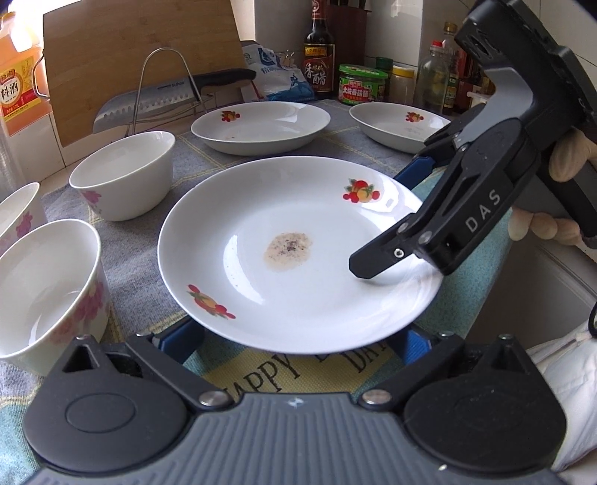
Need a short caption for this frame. Grippers handling a stained white plate
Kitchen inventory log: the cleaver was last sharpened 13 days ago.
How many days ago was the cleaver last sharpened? The cleaver was last sharpened 13 days ago.
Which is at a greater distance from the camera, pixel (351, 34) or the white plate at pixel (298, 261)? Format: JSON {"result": "pixel (351, 34)"}
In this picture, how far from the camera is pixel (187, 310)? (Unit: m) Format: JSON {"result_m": 0.12}
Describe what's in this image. A gripper camera view shows a white plate with fruit decals and a brown stain held above a cloth-covered counter, with bowls, more plates, a cleaver and condiments around it and another gripper marked DAS reaching in from the right.
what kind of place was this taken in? A kitchen counter
